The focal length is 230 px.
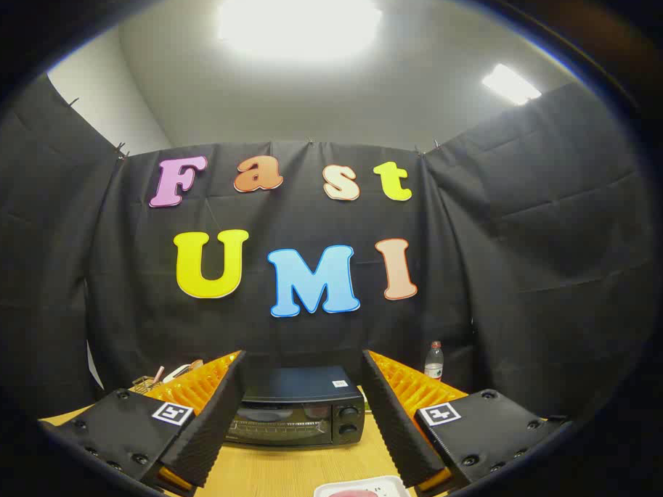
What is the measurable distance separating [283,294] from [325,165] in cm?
74.9

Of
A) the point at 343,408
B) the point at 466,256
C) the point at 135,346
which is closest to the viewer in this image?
the point at 343,408

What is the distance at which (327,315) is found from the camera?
2.869 feet

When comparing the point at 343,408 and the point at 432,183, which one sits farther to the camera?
the point at 432,183

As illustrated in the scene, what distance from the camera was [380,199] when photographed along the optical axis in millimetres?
1122

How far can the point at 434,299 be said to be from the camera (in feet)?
3.26

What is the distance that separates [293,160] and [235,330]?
91.5 cm

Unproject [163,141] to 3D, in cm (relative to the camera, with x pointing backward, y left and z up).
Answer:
(-120.7, 120.9, 94.1)

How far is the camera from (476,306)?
0.83 metres

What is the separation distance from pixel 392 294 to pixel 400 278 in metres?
0.09

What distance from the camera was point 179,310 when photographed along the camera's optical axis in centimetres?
71.7

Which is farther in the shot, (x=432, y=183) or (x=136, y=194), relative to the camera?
(x=432, y=183)

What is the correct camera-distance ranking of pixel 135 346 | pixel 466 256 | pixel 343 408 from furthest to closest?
pixel 466 256 > pixel 135 346 > pixel 343 408

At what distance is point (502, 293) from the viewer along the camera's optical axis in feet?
2.42

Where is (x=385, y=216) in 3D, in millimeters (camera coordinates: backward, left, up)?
(-1091, -258, 175)

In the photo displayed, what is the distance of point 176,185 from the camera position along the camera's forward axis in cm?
85.6

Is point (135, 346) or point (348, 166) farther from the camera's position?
point (348, 166)

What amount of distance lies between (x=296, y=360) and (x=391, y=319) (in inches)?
17.18

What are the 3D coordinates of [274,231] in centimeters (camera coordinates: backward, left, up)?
(-92.7, 23.1, 7.9)

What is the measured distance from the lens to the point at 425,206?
45.72 inches

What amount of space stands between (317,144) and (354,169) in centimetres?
25.9

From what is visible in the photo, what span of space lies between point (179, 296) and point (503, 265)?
4.242 feet

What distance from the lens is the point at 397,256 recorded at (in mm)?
1034
